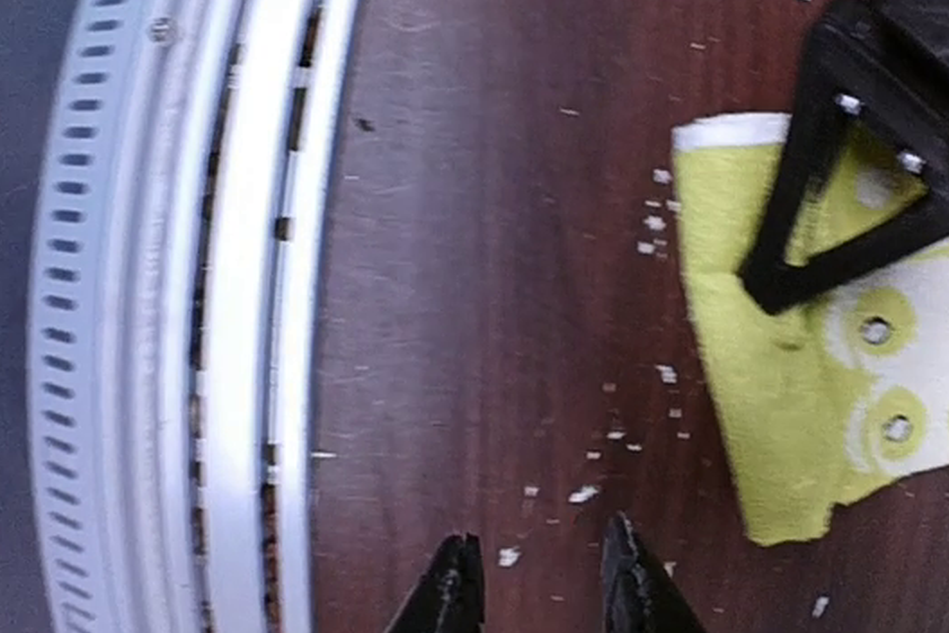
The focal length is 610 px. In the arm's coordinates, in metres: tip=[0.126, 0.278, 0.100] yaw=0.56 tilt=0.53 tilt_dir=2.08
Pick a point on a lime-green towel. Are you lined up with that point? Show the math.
Lime-green towel: at (944, 355)
Where the gripper would land: (535, 444)
Offset right in the image ≈ 0.137 m
Offset up in the image ≈ 0.020 m
Image right, in the arm's axes = (cos(yaw), sin(yaw)) = (cos(0.56), sin(0.56)) = (0.847, 0.531)
Image up, in the arm's axes = (-sin(yaw), cos(yaw)) = (-0.531, 0.847)
Move = offset right × image right + offset up × image up = 0.137 × (0.847, 0.531) + 0.020 × (-0.531, 0.847) = (0.105, 0.090) m
New position = tip + move = (0.126, 0.278) + (0.105, 0.090) = (0.231, 0.368) m
Distance to move = √(0.105² + 0.090²) = 0.138 m
Lined up (within 0.02 m)? 0.138 ≥ 0.02, so no
